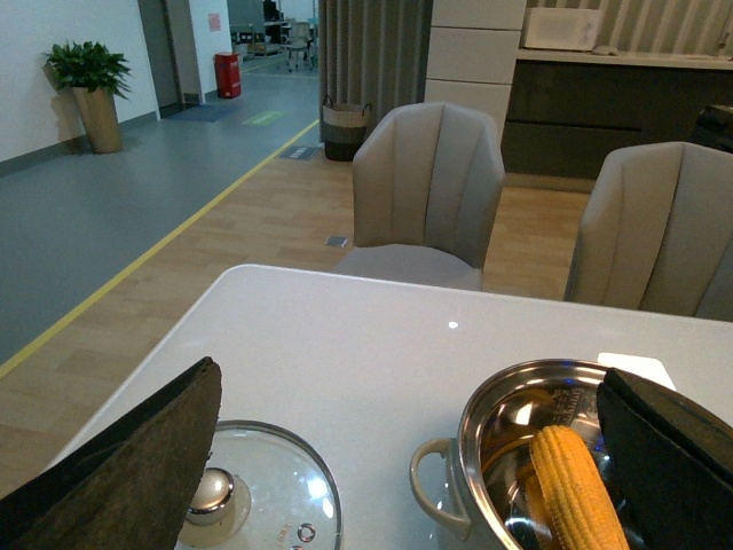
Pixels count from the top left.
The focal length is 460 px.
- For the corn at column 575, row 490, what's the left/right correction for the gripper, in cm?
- right: 14.4 centimeters
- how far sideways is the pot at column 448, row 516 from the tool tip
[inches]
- right: 2.1 inches
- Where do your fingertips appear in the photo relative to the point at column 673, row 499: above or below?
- above
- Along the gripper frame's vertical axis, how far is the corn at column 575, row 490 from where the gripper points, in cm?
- down: 22.8 centimeters
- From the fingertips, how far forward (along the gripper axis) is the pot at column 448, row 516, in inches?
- 5.0 inches
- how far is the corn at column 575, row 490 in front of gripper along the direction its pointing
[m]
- 0.133 meters
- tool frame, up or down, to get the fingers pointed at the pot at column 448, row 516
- down
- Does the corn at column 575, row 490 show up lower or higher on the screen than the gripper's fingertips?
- lower
